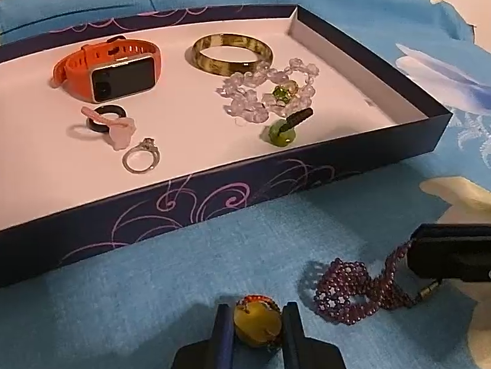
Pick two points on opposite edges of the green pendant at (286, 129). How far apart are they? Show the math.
Physical size: about 3.1 cm
Endpoints: (268, 142), (313, 112)
Size in pixels = sqrt((313 - 268)^2 + (142 - 112)^2) = 54 px
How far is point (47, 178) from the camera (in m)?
0.159
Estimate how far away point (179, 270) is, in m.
0.142
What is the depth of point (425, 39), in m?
0.396
